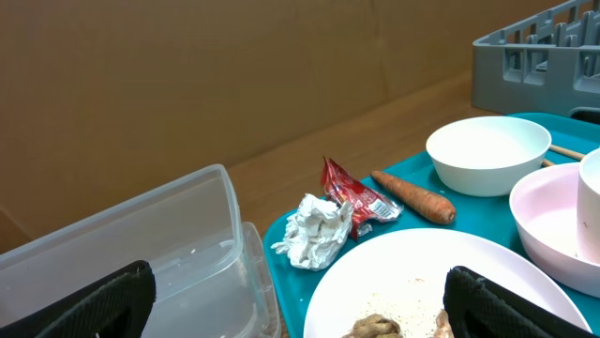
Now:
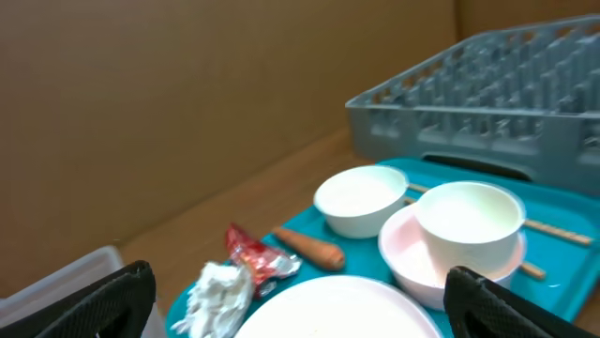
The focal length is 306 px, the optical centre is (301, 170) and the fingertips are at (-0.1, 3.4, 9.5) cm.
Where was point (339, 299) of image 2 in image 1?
[446, 253]
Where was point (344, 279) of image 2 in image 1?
[452, 234]
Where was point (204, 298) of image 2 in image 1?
[302, 226]
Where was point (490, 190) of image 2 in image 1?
out of view
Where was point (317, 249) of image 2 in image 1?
[422, 199]
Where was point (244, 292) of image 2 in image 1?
[343, 228]
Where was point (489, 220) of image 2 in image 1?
out of view
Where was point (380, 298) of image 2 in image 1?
[498, 261]
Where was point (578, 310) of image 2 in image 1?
out of view
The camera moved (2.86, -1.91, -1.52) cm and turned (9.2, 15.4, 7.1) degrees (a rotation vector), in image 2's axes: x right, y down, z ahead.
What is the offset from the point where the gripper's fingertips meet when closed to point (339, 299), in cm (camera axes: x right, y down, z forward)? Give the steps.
In image 1: (446, 253)
Lens distortion: small
With the camera's turn undone = (446, 253) rotated by (-9.2, -15.4, -7.1) degrees = (371, 285)
Parallax in x = 371 - 339 = 32 px
Pixels from centre = 371 - 301 = 70 px
Depth = (focal length * move right - pixels from centre * move ahead) / parallax = (306 * 2.86 - 70 * (-1.52)) / 32 = (875.16 - (-106.4)) / 32 = 981.56 / 32 = 30.7 cm
Right of the camera = (x - centre x) * depth / focal length = (339 - 301) * 30.7 / 306 = 3.8 cm
Down from the camera = (y - centre y) * depth / focal length = (299 - 170) * 30.7 / 306 = 12.9 cm
Offset = (right, down, depth) - fingertips = (3.8, 12.9, 30.7) - (-0.1, 3.4, 9.5) = (3.9, 9.5, 21.2) cm
Between the fingers? no
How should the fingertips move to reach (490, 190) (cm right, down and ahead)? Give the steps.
In image 1: out of view, so can't triangulate
Estimated depth ~ 26.0 cm
Right of the camera ~ 16.3 cm
Down from the camera ~ 1.7 cm
Offset = (right, down, depth) - fingertips = (16.3, 1.7, 26.0) - (-0.1, 3.4, 9.5) = (16.4, -1.7, 16.5) cm
Between the fingers? no
